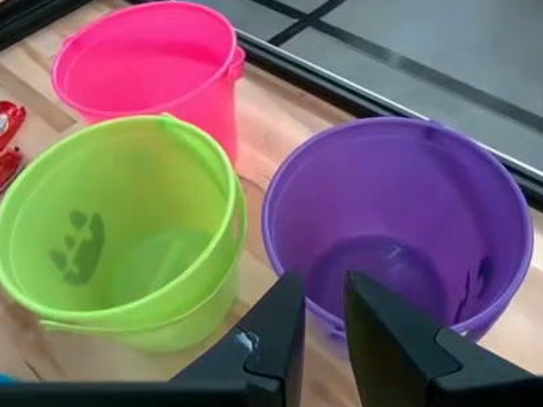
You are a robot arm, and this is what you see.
**Question:** how far left or right do the fingers have to go to be in line with the purple cup located at x=396, y=202
[cm] Leave out the unit. Count right as positive.
**Answer:** +6.8

**Question:** Where does the green cup located at x=121, y=221 sit laterally compared with the fingertips? [cm] Leave out the unit. Positive means right.
**Answer:** -15.0

**Question:** How far ahead along the tool axis is the green cup located at x=121, y=221 from the TCP? [cm] Leave out the unit.
**Answer:** 23.5

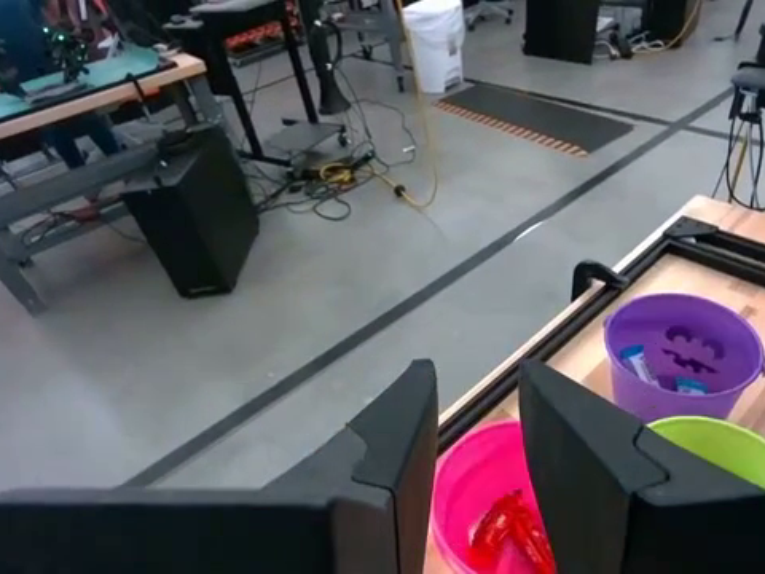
**Question:** how far left or right do the fingers have to go to be in line with the green cup
[cm] Leave out the unit. Count right as positive.
**Answer:** +24.1

**Question:** How far ahead along the tool axis is the green cup from the TCP? [cm] Leave out the unit.
**Answer:** 28.2

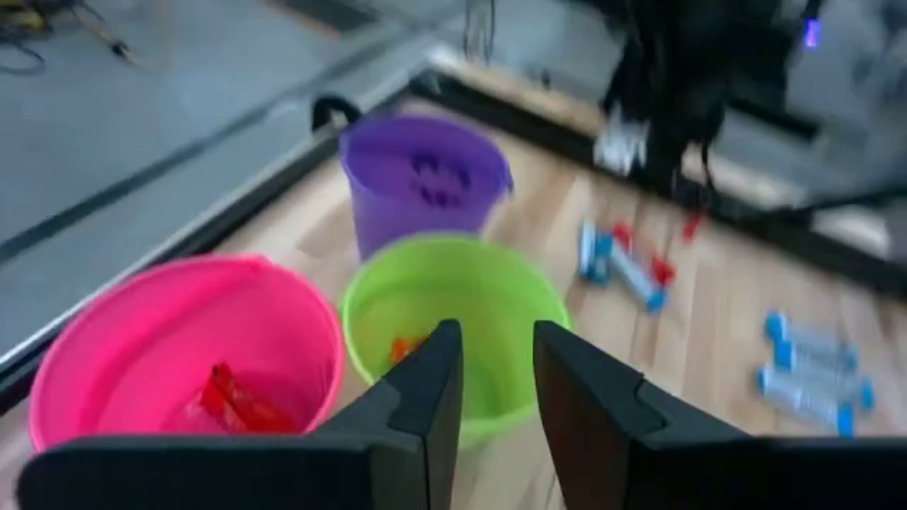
**Question:** how far left or right do the fingers have to go to be in line with the round pink plastic cup located at x=213, y=310
[cm] Leave out the unit. Count right as positive.
**Answer:** -17.5

**Question:** How far ahead along the tool axis is the green cup located at x=442, y=276 from the TCP? [cm] Leave out the unit.
**Answer:** 23.9

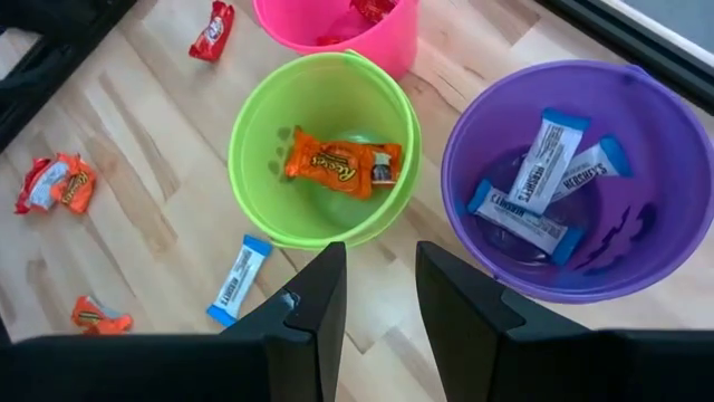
**Question:** how far left or right do the fingers have to go to be in line with the round purple plastic cup located at x=650, y=211
[cm] Leave out the unit. Use signs: + is right.
**Answer:** +18.7

**Question:** How far ahead along the tool axis is the green cup located at x=330, y=94 from the TCP? [cm] Leave out the unit.
**Answer:** 24.0

